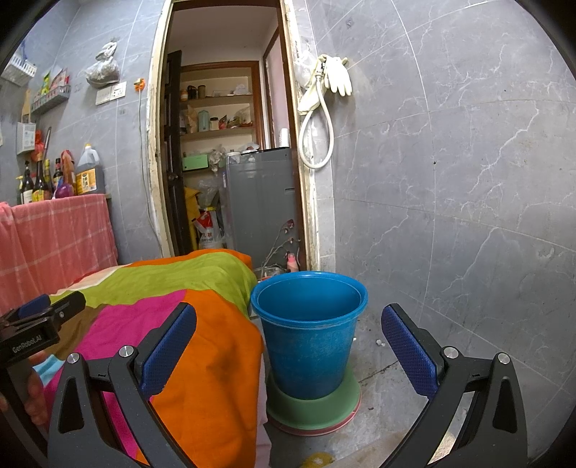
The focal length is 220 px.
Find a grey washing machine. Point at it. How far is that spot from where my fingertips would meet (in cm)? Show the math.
Where the fingertips would meet: pixel (287, 301), depth ≈ 12.9 cm
Grey washing machine: pixel (259, 197), depth ≈ 134.8 cm
Forward = object depth − fingertip depth = 134.8 − 12.9 = 121.9 cm
Right of the fingertips ≈ -16.3 cm
Down from the fingertips ≈ -29.8 cm
Straight-line distance = √(forward² + right² + down²) = √(121.9² + (-16.3)² + (-29.8)²) = 126.5 cm
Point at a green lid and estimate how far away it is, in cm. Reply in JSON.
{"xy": [313, 403], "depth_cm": 46.0}
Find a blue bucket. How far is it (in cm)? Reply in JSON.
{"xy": [309, 335], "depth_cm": 37.7}
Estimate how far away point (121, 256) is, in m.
0.808
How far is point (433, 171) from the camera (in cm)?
49.4
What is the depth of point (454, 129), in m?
0.386
